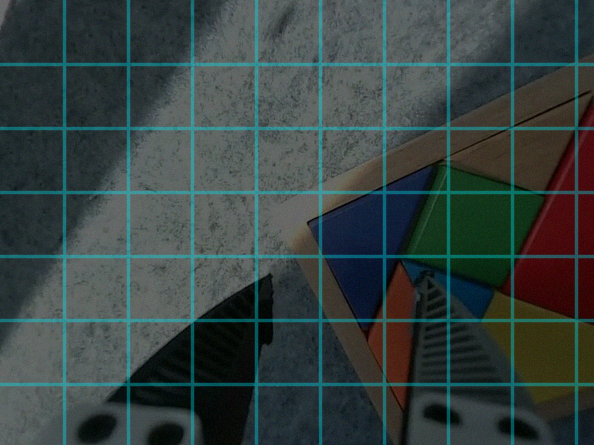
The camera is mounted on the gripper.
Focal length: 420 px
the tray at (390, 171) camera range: 5.8 in.
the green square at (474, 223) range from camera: 5.7 in.
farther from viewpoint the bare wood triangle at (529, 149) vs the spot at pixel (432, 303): The bare wood triangle at (529, 149).
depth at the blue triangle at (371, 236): 6.0 in.
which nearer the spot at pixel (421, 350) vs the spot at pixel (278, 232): The spot at pixel (421, 350).
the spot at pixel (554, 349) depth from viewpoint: 5.9 in.
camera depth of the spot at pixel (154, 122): 6.5 in.
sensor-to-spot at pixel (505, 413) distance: 2.9 in.
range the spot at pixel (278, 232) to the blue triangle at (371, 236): 1.5 in.
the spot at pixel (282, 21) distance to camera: 5.8 in.
